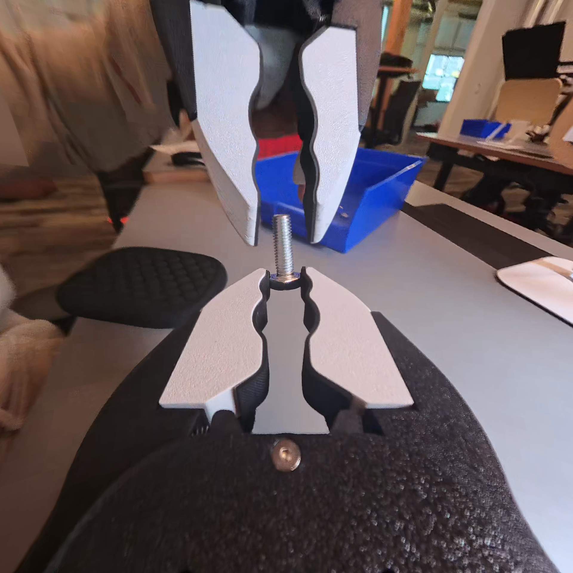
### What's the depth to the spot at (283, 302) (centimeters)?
29.3 cm

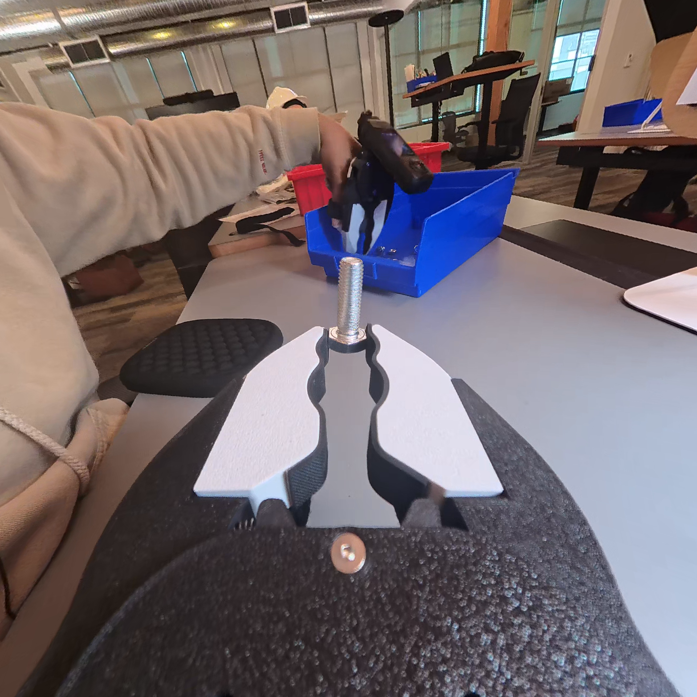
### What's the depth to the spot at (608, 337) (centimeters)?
27.5 cm

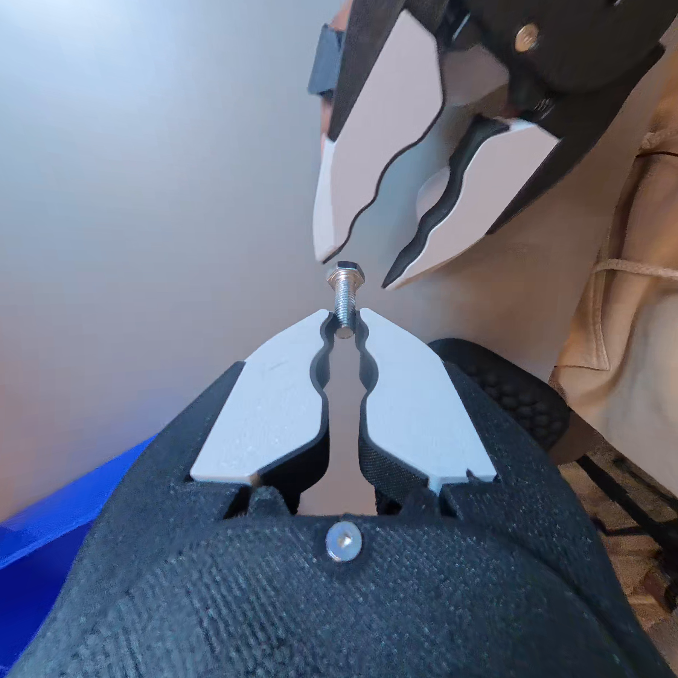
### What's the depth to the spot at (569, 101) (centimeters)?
10.1 cm

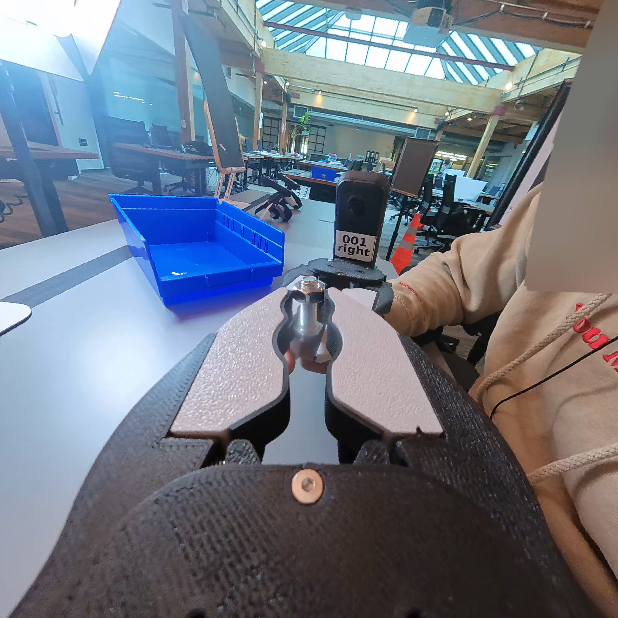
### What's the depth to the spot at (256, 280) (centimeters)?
44.7 cm

